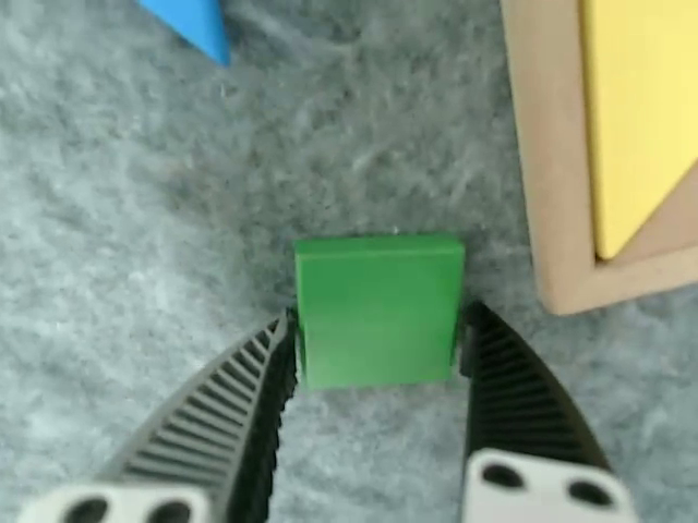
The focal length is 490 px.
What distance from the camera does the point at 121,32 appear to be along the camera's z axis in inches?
3.67

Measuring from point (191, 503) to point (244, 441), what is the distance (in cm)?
1.6

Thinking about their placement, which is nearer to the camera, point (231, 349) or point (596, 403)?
point (231, 349)

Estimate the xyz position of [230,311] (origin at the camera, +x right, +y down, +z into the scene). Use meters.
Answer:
(-0.028, 0.011, 0.118)

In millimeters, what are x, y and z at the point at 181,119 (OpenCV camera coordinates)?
(-34, -29, 100)

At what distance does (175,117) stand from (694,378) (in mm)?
144

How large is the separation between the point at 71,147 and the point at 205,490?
74 millimetres

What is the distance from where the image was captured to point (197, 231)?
0.110m

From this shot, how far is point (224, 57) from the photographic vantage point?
87 mm

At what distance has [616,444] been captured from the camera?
140 millimetres

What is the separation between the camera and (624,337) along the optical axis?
0.410 ft

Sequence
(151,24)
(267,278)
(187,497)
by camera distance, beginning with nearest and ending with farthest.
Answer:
(187,497) → (151,24) → (267,278)

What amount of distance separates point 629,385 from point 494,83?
3.48 inches

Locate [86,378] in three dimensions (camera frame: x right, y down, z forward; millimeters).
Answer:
(-66, 29, 125)

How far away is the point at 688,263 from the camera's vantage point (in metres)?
0.108

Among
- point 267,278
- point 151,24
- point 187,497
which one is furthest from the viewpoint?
point 267,278

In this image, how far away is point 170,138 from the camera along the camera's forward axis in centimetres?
10.1

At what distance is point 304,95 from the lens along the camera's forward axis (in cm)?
9.9

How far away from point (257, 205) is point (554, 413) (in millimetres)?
71

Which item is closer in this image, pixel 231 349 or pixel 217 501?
pixel 217 501

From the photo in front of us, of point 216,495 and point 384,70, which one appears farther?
point 384,70

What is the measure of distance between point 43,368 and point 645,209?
0.473 feet

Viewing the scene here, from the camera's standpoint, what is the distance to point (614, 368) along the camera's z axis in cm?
12.9
